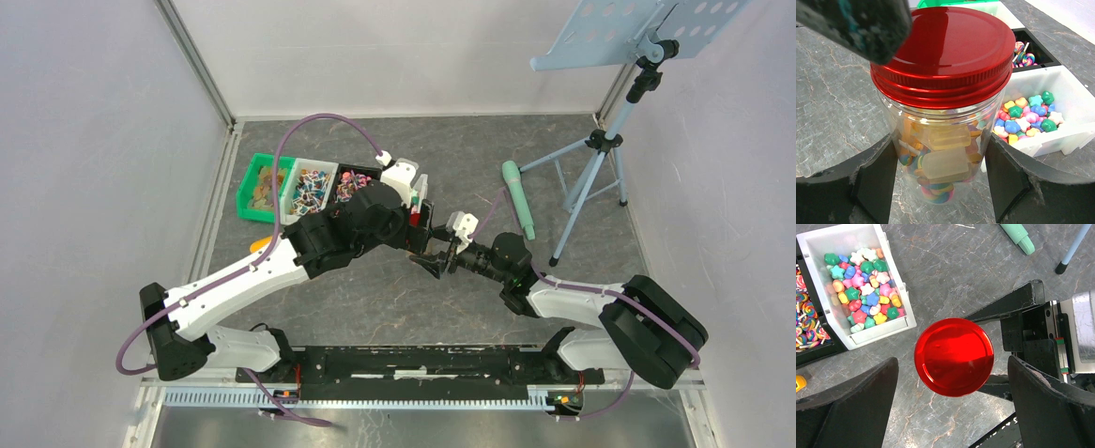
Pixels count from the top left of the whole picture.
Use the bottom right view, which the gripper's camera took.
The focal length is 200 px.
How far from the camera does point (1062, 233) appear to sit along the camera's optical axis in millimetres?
458

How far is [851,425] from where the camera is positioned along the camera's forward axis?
0.277 feet

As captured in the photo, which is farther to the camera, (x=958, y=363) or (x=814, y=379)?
(x=814, y=379)

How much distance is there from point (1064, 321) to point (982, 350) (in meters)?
0.071

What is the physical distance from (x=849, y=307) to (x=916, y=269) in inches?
5.69

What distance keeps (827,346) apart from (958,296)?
0.247m

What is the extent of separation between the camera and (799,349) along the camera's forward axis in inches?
13.41

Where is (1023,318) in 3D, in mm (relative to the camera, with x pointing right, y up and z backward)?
(82, 18, -207)

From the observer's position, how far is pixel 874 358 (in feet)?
1.225

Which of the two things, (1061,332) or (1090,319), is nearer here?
(1090,319)

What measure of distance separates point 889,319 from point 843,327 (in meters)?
0.079

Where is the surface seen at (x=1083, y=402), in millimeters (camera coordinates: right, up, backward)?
(48, -23, -67)

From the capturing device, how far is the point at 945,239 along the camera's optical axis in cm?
41.7

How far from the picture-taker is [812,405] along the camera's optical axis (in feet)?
0.230

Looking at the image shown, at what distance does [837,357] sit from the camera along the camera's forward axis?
0.366m

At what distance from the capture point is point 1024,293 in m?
0.163

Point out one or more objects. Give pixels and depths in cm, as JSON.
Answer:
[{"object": "candies", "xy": [863, 289], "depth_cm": 35.6}, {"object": "round red lid", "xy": [954, 357], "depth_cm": 15.5}, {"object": "white bin", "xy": [902, 303], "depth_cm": 34.2}, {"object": "black bin", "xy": [800, 359], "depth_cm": 32.2}]

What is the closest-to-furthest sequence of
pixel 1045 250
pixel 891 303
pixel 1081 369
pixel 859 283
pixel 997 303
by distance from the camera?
pixel 1081 369 → pixel 997 303 → pixel 859 283 → pixel 891 303 → pixel 1045 250
